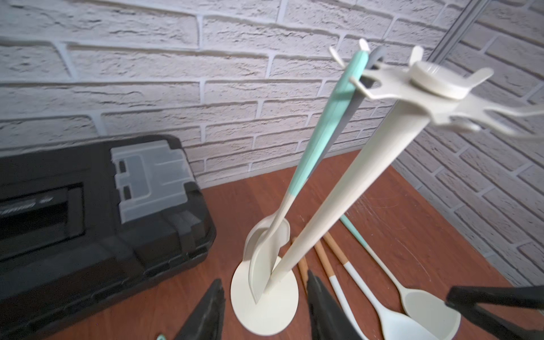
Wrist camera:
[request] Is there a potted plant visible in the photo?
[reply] No, there is no potted plant visible in the photo.
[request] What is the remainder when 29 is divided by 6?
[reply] The remainder is 5.
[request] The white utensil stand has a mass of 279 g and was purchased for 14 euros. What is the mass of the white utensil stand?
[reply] 279 g
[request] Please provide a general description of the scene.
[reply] A white utensil stand with hooks at its top stands on a reddish-brown surface, with utensils hanging from it and others lying beside it. A black case with a grey latch is on the left, and the walls behind have a pale brick pattern. Dark parts of the gripper appear at the edges of the view.
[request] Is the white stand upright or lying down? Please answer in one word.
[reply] Upright
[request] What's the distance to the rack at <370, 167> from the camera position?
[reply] From the viewpoint of this photo, the rack at <370, 167> is 122 mm away.
